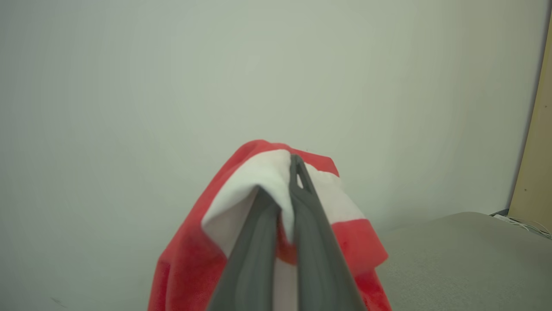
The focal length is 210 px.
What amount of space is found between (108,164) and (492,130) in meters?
1.17

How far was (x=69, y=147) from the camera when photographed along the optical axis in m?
0.39

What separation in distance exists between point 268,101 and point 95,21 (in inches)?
13.40

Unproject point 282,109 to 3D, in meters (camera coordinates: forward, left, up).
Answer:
(0.497, -0.014, 0.145)

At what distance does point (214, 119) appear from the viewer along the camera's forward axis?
460 millimetres

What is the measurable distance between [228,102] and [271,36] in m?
0.16

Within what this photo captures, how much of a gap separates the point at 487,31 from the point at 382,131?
1.546 feet

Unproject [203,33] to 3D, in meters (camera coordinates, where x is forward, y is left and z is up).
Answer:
(0.408, 0.141, 0.268)

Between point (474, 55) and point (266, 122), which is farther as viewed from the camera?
point (474, 55)

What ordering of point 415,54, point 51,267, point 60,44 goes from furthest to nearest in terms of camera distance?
point 415,54, point 51,267, point 60,44

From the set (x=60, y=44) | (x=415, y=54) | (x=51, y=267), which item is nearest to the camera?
(x=60, y=44)

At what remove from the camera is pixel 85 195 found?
0.42m

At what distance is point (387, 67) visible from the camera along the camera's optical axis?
54.6cm

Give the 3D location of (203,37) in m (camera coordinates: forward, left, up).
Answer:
(0.411, 0.141, 0.262)

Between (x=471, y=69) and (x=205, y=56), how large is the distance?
77.4 cm

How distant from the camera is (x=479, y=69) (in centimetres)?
64.2

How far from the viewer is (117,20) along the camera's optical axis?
366 millimetres

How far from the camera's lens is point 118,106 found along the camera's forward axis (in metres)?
0.41

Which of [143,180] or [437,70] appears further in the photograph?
[437,70]

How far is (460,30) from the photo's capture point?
1.906 feet

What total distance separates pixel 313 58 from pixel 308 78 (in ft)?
0.15

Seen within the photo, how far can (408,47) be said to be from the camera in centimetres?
54.8

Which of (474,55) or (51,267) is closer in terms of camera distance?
(51,267)
